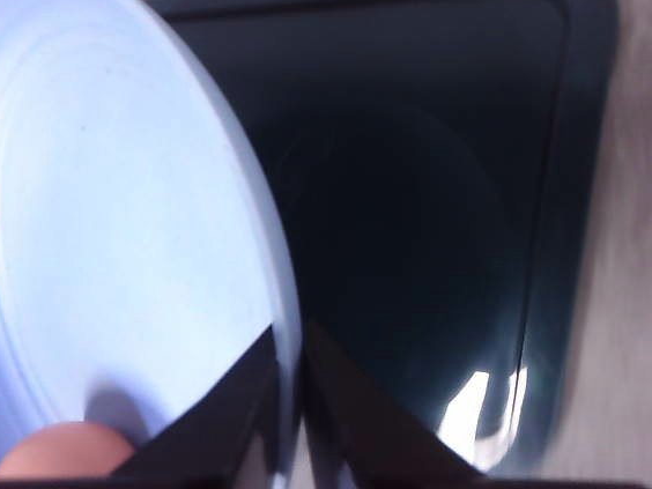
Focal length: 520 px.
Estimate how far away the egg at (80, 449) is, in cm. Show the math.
True size ≈ 4.2 cm
Endpoints: (10, 451), (133, 448)
Apparent size = sqrt((133 - 10)^2 + (451 - 448)^2) = 123 px
Depth = focal length * true size / apparent size = 520 * 4.2 / 123 = 17.8 cm
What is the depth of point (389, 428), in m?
0.08
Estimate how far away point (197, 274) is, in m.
0.14
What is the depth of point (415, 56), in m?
0.17
